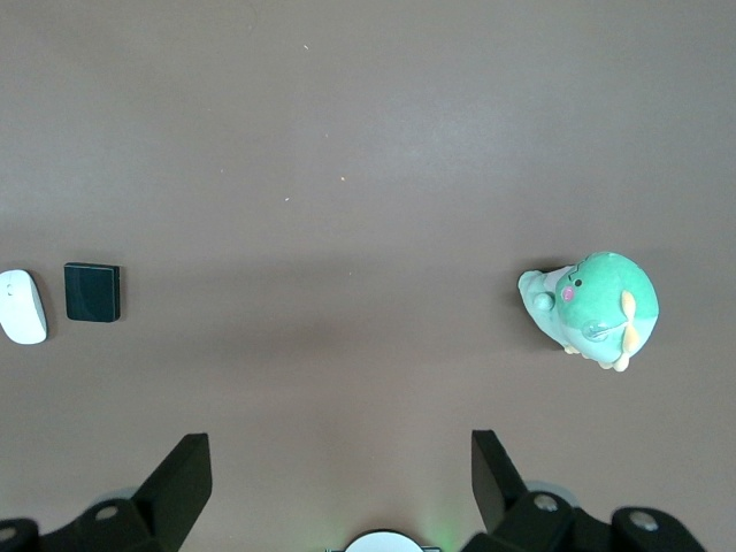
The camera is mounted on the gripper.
### From this vantage point, how far off is the phone seen at (x=92, y=292)?
about 0.637 meters

### From this vantage point, how far off is the mouse seen at (x=23, y=307)?
about 0.644 meters

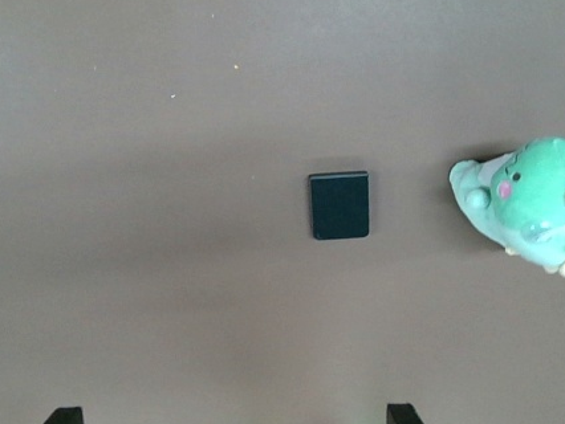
### From this vantage point, how far off is the black phone seen at (x=341, y=204)?
about 0.640 meters

### From this vantage point, how far off is the green plush dinosaur seen at (x=537, y=202)?
about 0.472 meters

